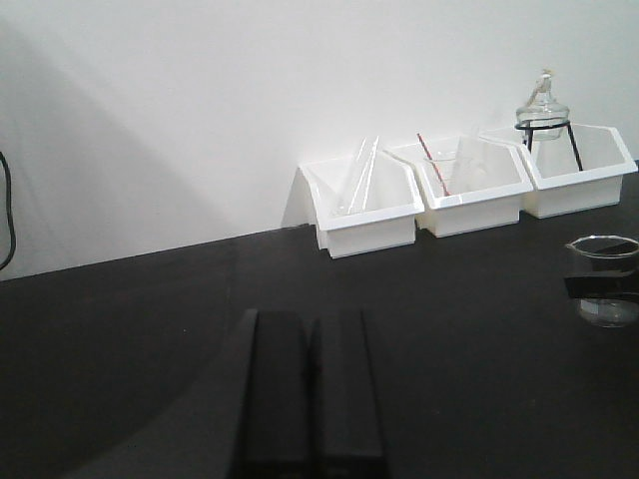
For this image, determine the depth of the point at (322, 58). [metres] Roughly 0.857 metres from the viewpoint.
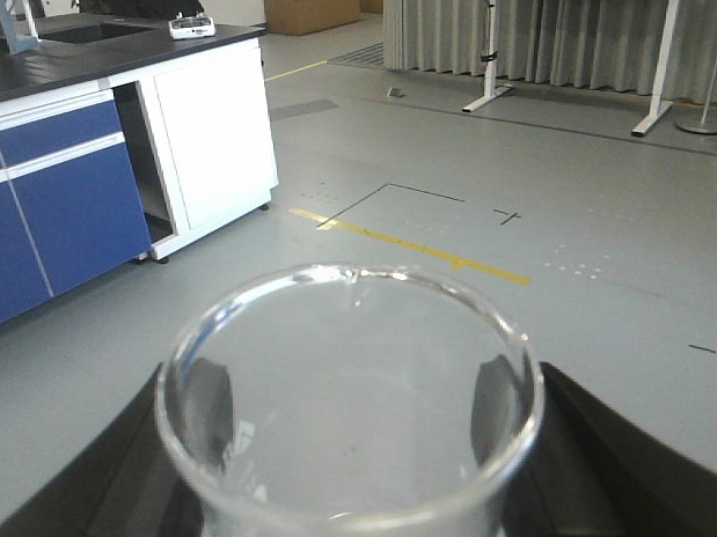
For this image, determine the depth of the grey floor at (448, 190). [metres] Roughly 2.706 metres from the viewpoint.
